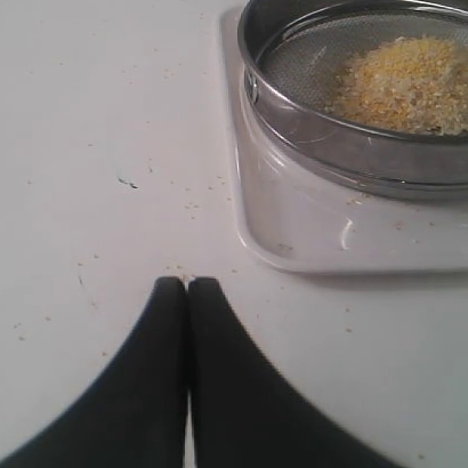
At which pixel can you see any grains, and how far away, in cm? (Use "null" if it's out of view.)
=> column 420, row 85, 33.7 cm
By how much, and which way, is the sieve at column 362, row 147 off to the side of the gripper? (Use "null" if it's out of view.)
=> right 9.1 cm
